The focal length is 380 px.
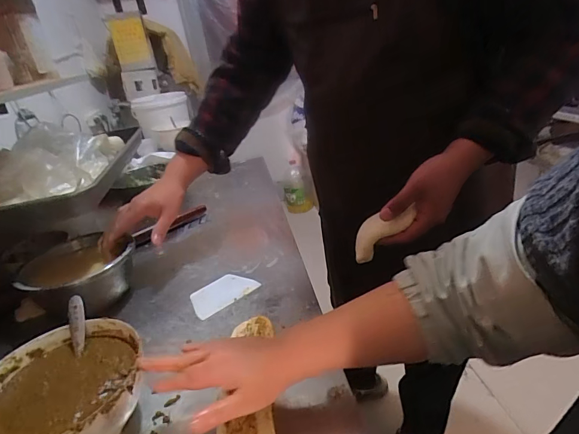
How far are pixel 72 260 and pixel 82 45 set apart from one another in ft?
6.20

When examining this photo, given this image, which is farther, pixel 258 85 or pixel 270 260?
pixel 258 85

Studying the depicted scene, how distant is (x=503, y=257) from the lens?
0.967 feet

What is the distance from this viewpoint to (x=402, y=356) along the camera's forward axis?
1.242ft

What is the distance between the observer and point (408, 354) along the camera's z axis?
37.8 centimetres

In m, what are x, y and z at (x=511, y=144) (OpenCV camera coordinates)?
(0.434, -0.141, 0.741)

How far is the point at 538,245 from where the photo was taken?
26.3cm

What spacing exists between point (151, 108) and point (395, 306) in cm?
193.5

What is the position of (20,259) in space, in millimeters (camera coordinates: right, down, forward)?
(-542, 86, 763)

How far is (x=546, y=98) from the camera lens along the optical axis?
69.5cm

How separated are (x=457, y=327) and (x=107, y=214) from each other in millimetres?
954

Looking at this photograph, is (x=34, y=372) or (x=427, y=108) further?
(x=427, y=108)

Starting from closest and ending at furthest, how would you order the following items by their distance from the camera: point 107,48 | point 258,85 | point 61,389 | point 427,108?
point 61,389 < point 427,108 < point 258,85 < point 107,48

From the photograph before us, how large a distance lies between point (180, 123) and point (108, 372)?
5.124 ft

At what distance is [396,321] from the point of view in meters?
0.37

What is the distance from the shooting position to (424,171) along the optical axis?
1.702 ft

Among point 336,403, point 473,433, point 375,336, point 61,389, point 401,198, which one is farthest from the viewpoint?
point 473,433

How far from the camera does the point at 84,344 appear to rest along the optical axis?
0.47 m

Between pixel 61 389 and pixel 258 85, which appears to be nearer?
pixel 61 389

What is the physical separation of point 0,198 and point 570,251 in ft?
2.78

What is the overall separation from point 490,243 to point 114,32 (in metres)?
2.40

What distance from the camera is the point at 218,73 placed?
747 millimetres

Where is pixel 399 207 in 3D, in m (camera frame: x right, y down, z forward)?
(0.153, -0.013, 0.529)
